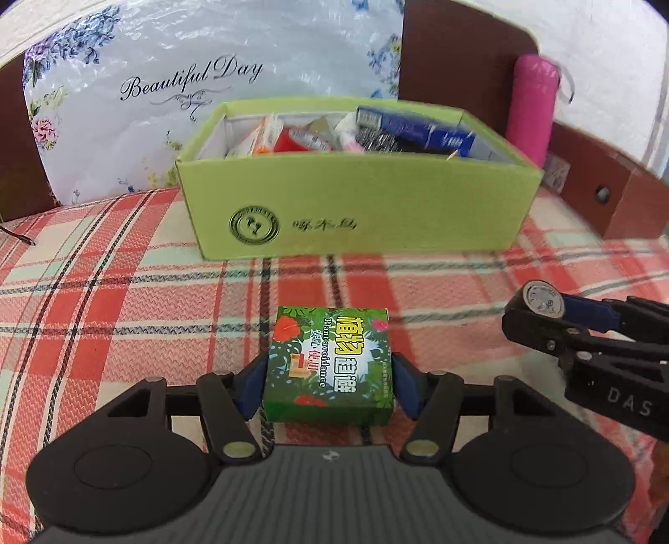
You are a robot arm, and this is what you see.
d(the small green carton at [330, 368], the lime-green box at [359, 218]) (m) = 0.12
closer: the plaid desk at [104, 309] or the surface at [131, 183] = plaid desk at [104, 309]
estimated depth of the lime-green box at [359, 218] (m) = 0.22
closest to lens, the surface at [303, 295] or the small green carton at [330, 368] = small green carton at [330, 368]
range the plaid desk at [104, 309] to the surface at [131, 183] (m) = 0.23
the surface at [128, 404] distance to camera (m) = 0.07
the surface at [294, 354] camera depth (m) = 0.14
